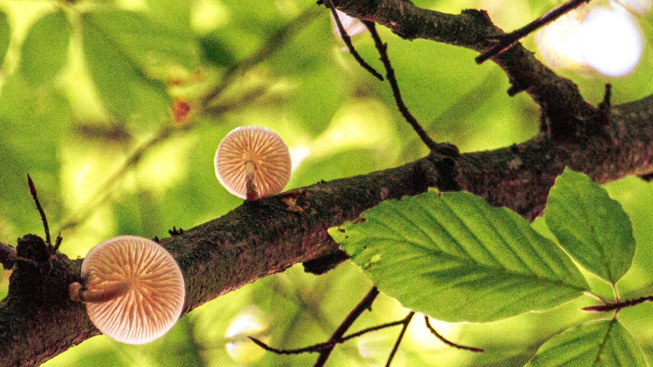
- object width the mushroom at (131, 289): 1 inch
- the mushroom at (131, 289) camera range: 10 inches
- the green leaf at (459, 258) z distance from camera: 9 inches
